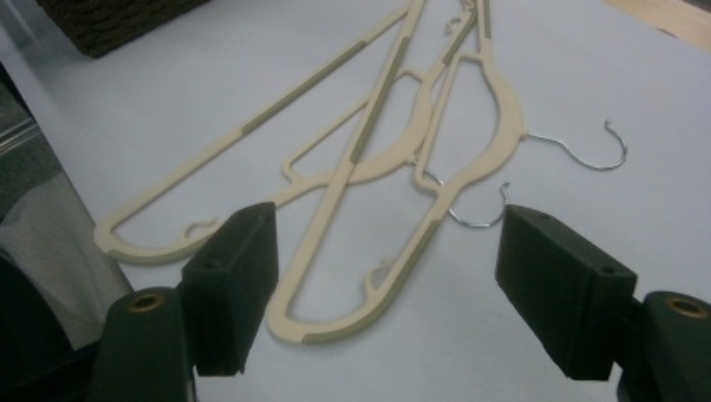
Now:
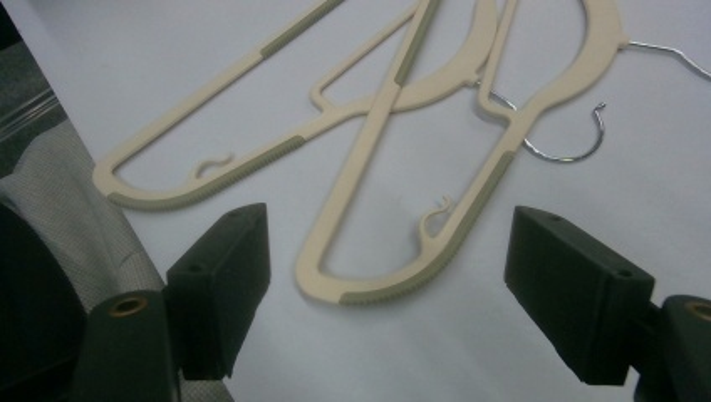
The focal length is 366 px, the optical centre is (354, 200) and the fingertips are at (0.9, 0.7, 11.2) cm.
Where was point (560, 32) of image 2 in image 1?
[479, 123]
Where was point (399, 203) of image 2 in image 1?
[351, 260]
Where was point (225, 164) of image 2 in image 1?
[210, 226]
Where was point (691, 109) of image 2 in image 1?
[570, 188]
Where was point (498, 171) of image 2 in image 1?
[427, 234]
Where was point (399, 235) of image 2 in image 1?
[350, 286]
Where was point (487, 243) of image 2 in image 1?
[418, 292]
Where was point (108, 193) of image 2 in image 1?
[107, 250]
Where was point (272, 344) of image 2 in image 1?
[249, 376]
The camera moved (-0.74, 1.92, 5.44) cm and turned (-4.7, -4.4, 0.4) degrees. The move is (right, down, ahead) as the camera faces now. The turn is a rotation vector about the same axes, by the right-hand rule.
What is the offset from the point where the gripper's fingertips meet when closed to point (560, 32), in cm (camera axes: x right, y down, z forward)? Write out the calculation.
Same point in image 1: (479, 123)
Lens distortion: small
Corrected for the turn = (479, 123) rotated by (4.7, 4.4, -0.4) degrees = (514, 87)
Disparity in y = 87 - 32 = 55 px
Pixels from centre = 87 - 200 = -113 px
Depth = (focal length * move down - pixels from centre * move ahead) / disparity = (366 * 1.92 - (-113) * 5.44) / 55 = (702.72 - (-614.72)) / 55 = 1317.44 / 55 = 24.0 cm
Right of the camera ~ 13.7 cm
Down from the camera ~ -11.2 cm
From the fingertips = (right, down, depth) - fingertips = (13.7, -11.2, 24.0) - (0.9, 0.7, 11.2) = (12.8, -11.9, 12.8) cm
If I closed now, would that point be between the fingertips? no
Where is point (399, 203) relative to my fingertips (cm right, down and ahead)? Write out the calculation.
Same point in image 1: (351, 260)
Lens distortion: small
Corrected for the turn = (351, 260) rotated by (4.7, 4.4, -0.4) degrees = (379, 230)
Disparity in y = 230 - 203 = 27 px
Pixels from centre = 230 - 200 = 30 px
Depth = (focal length * move down - pixels from centre * move ahead) / disparity = (366 * 1.92 - 30 * 5.44) / 27 = (702.72 - 163.2) / 27 = 539.52 / 27 = 20.0 cm
Right of the camera = (x - centre x) * depth / focal length = (399 - 354) * 20.0 / 366 = 2.5 cm
Down from the camera = (y - centre y) * depth / focal length = (203 - 200) * 20.0 / 366 = 0.2 cm
From the fingertips = (right, down, depth) - fingertips = (2.5, 0.2, 20.0) - (0.9, 0.7, 11.2) = (1.6, -0.5, 8.8) cm
If I closed now, would that point be between the fingertips? no
